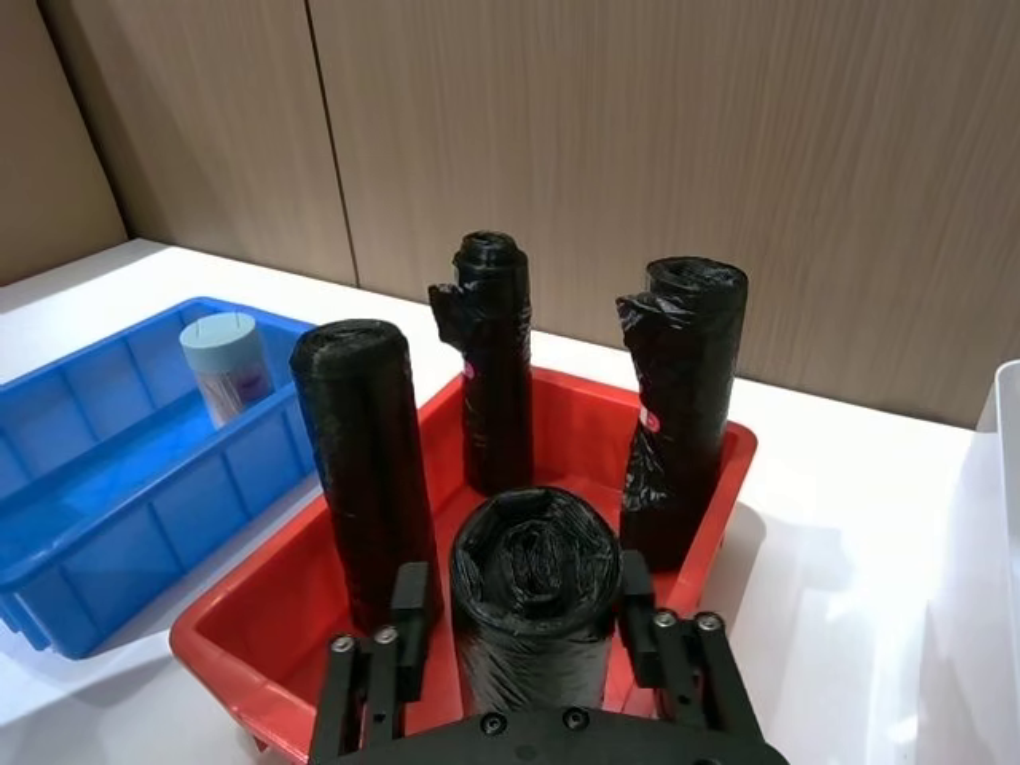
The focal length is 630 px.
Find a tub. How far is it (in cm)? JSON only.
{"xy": [222, 365], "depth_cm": 41.1}
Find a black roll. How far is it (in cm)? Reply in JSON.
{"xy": [536, 593], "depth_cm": 14.3}
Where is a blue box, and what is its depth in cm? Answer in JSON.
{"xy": [98, 478], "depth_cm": 42.1}
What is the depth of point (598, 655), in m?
0.147
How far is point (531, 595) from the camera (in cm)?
14.3
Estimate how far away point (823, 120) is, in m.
0.388
